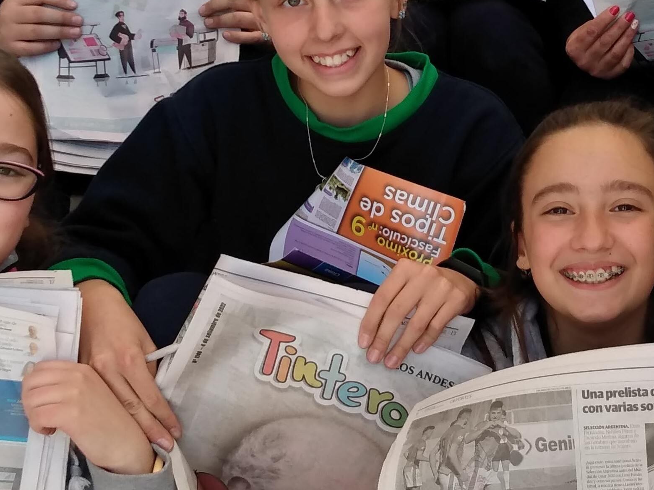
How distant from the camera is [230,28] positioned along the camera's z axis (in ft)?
6.40

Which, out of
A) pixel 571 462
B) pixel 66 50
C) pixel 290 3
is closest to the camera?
pixel 571 462

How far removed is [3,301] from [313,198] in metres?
0.41

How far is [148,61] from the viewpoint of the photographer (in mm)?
1947

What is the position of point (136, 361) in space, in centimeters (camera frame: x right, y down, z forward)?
(-20, 12, 127)

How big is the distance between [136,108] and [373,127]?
0.52m

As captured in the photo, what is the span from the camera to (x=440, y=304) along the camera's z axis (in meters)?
1.24

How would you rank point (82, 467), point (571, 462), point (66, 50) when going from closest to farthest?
point (571, 462), point (82, 467), point (66, 50)

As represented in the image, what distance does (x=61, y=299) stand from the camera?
3.96 ft

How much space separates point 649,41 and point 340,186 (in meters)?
0.63

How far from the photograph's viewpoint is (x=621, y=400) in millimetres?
1052

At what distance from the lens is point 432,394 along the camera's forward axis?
1225mm

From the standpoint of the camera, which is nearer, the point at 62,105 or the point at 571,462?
the point at 571,462

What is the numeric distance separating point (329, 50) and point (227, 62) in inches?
17.9

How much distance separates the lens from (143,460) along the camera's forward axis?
1.20 metres

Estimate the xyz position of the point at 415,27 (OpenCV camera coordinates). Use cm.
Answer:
(15, -38, 203)

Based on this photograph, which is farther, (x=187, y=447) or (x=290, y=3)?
(x=290, y=3)

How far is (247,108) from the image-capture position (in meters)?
1.65

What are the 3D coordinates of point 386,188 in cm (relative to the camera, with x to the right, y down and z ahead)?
(7, -7, 143)

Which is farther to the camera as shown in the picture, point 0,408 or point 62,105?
point 62,105

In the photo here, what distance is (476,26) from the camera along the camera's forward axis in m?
1.96

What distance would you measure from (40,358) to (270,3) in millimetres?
597

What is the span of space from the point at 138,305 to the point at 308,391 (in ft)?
0.97
